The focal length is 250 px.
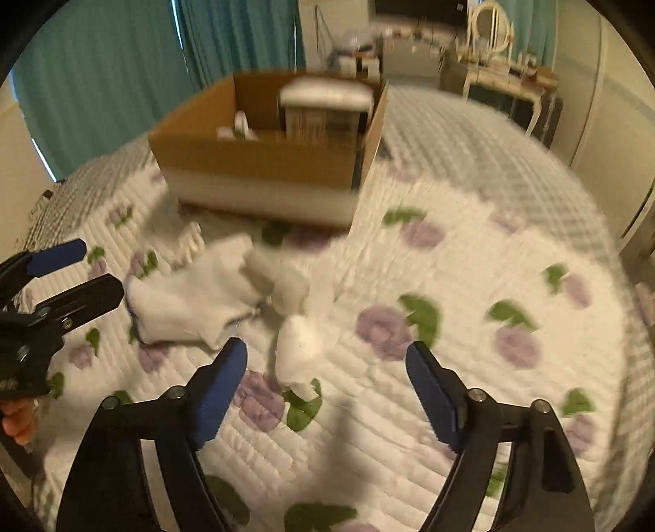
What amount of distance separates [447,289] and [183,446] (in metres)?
0.208

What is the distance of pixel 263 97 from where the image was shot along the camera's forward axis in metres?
0.293

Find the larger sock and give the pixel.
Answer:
(193, 303)

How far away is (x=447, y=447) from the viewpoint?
0.424 ft

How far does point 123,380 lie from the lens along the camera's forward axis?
16.9 centimetres

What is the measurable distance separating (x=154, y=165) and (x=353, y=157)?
40.5 centimetres

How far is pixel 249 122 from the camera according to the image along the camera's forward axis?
13.13 inches

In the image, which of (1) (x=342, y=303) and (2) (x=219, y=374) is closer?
(2) (x=219, y=374)

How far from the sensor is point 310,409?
0.153m

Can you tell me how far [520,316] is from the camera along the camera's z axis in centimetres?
16.9

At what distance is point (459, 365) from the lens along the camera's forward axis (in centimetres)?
15.6

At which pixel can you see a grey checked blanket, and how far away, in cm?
(471, 135), 32.0 cm

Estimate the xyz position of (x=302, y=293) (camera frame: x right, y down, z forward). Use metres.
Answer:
(-0.017, 0.013, 0.174)

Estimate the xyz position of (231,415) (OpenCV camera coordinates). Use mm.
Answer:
(-69, 102, 153)

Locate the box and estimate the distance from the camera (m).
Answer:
(262, 172), 0.192 m

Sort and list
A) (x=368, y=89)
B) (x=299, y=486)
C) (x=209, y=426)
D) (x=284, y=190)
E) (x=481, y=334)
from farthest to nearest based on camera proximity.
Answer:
(x=368, y=89) > (x=284, y=190) > (x=481, y=334) > (x=299, y=486) > (x=209, y=426)

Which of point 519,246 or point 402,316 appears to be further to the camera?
point 519,246

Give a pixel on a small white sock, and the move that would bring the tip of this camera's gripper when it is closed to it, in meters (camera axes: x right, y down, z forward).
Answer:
(301, 352), offset (-0.017, 0.014, 0.029)

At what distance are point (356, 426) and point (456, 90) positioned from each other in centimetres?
209.2

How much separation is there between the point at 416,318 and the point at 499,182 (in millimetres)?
244

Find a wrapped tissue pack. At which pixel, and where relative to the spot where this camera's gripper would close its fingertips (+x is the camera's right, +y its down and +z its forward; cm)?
(324, 107), offset (-0.3, -17.8, 5.0)

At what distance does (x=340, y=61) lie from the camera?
117.8cm
